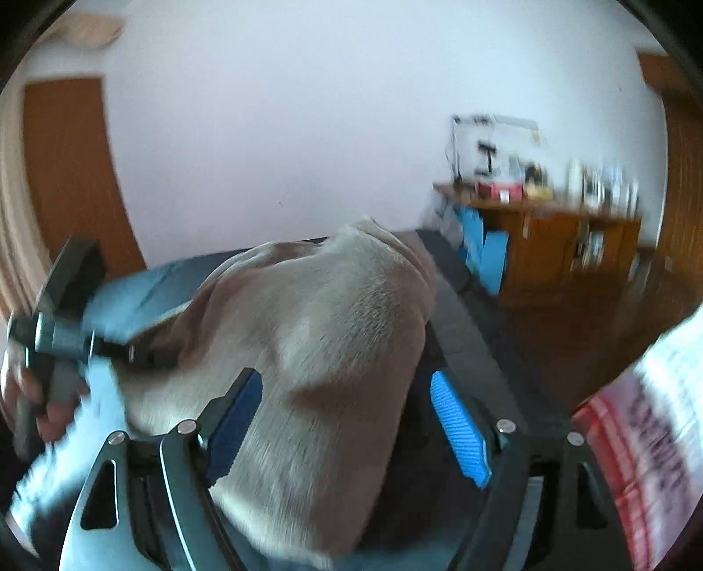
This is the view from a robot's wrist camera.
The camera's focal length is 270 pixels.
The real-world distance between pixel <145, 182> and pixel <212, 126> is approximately 25 inches.
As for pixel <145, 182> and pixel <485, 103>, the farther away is pixel <145, 182>.
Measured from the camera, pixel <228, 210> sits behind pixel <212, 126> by 12 inches.
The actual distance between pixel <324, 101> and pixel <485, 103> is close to 38 inches.
